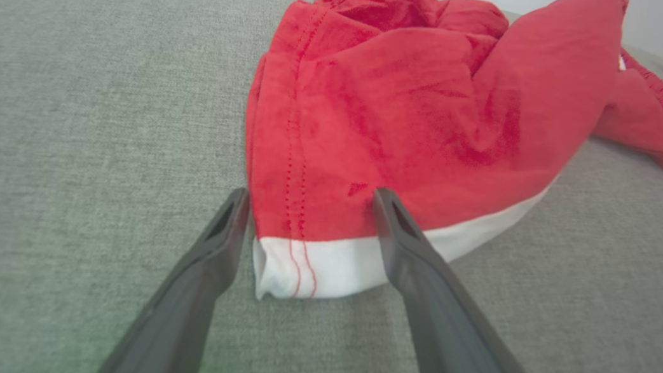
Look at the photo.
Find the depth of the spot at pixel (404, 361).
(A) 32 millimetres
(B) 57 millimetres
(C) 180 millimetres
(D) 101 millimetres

D

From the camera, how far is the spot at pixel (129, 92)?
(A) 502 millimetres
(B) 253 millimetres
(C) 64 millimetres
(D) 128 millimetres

D

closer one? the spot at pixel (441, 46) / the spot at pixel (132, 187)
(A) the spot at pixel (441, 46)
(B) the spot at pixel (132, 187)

B

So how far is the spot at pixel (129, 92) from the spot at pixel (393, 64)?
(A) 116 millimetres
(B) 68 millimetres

A

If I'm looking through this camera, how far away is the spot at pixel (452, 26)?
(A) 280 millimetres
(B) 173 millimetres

B

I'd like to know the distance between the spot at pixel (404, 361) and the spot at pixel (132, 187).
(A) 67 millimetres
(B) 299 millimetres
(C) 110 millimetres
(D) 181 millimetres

C

